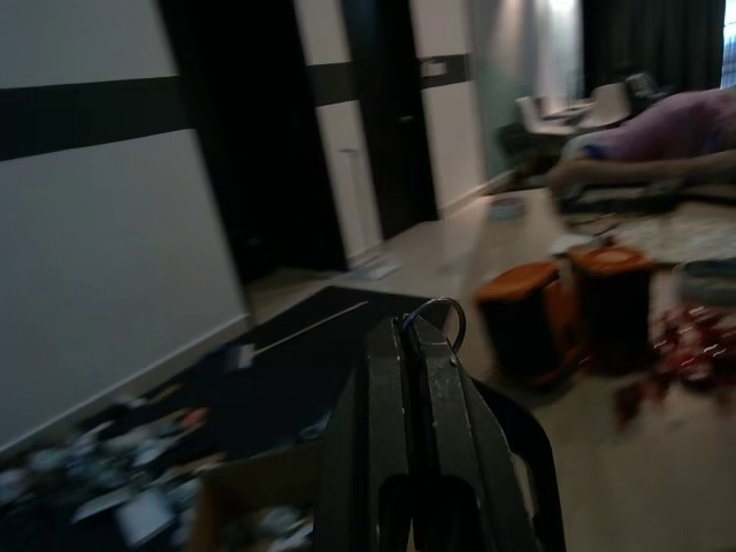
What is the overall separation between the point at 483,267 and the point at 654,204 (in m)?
0.34

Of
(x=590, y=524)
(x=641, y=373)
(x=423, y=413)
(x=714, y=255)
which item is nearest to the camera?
(x=423, y=413)

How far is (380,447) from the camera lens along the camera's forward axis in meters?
0.07

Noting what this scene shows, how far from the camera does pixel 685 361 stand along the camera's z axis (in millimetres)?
387

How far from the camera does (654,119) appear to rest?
36.53 inches

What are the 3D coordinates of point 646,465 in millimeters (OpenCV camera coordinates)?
(185, 121, 308)

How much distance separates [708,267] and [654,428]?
29.2cm

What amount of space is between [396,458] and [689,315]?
498mm

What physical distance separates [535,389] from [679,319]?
0.18 metres

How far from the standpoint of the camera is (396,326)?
0.337ft

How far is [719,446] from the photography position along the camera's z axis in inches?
12.21

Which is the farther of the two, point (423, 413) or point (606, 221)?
point (606, 221)

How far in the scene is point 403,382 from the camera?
83 millimetres

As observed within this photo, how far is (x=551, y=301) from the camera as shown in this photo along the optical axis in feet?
1.24

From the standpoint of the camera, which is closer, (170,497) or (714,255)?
(714,255)

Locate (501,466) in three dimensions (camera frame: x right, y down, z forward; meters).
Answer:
(0.020, 0.027, 0.069)

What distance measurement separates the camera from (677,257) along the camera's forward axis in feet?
1.91

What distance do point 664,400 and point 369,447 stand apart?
374 millimetres

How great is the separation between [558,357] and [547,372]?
1.5 cm

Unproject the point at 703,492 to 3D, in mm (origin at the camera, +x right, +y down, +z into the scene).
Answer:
(203, 127, 282)

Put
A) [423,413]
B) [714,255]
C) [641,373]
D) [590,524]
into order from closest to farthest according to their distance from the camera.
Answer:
[423,413]
[590,524]
[641,373]
[714,255]

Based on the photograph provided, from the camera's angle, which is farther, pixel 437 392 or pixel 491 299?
pixel 491 299

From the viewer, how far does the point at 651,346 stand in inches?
16.34
